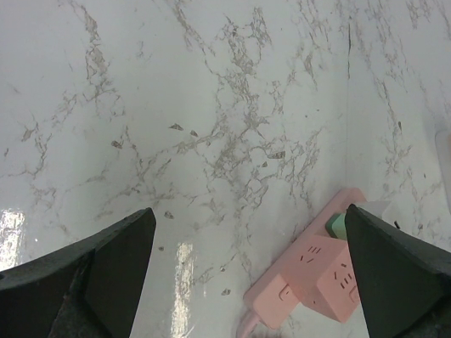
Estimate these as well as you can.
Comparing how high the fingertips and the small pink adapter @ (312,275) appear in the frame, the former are higher.
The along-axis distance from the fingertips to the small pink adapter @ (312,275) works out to 1.9 inches.
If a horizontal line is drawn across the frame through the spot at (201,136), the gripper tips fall below it.
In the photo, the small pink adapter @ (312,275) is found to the right of the gripper.
